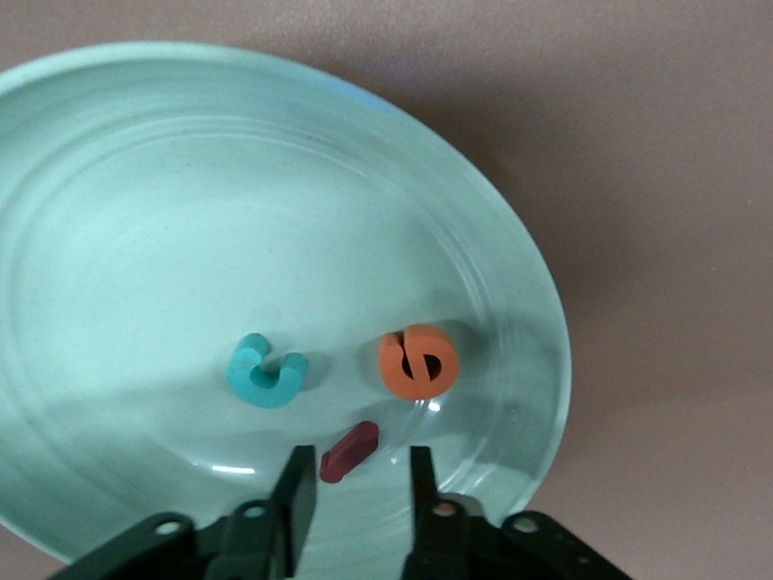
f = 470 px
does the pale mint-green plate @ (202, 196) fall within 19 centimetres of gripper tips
Yes.

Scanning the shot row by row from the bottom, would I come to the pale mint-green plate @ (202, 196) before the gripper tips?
No.

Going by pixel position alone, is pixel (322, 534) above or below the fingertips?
Below.

